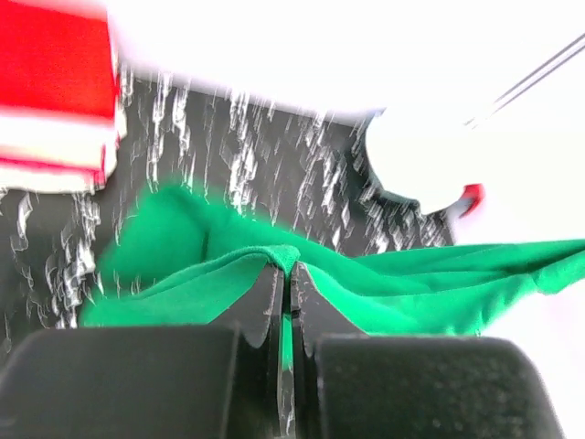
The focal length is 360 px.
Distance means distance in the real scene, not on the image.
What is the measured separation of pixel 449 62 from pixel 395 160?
248 mm

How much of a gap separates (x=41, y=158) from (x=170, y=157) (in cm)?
21.6

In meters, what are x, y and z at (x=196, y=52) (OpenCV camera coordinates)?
(-0.194, -0.340, 0.707)

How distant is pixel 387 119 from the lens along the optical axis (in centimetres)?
91.3

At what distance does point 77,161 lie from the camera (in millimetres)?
562

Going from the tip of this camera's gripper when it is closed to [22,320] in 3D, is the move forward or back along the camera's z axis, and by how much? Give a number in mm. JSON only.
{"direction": "forward", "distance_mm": 345}

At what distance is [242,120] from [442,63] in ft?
1.57

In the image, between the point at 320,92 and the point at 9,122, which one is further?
the point at 320,92

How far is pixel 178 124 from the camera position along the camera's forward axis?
2.421ft

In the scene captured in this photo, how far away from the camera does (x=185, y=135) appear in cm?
73.4

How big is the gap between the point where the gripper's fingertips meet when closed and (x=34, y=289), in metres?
0.53

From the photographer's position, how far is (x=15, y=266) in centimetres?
51.6

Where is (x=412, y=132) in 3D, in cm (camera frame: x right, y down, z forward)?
(31.4, -24.0, 94.0)

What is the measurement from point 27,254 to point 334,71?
67.9cm

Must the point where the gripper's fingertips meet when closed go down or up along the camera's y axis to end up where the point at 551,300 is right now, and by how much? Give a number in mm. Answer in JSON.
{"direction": "down", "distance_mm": 155}

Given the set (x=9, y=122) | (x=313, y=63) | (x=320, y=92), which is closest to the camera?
(x=9, y=122)

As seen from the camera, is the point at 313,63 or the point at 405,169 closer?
the point at 313,63

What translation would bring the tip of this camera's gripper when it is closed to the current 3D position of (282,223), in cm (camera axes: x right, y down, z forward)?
(-2.1, -1.8, 60.1)

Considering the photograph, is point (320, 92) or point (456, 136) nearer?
point (320, 92)

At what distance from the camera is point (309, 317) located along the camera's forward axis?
8.3 cm

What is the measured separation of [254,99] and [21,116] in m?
0.48

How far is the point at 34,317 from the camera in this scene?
502 mm

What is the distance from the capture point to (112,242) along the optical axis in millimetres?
589

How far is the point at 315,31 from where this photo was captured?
695 millimetres

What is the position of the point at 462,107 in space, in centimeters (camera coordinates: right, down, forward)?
(46.3, -31.6, 96.8)

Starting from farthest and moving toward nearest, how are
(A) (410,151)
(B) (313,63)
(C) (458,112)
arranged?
1. (C) (458,112)
2. (A) (410,151)
3. (B) (313,63)

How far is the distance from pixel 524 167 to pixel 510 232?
16.5cm
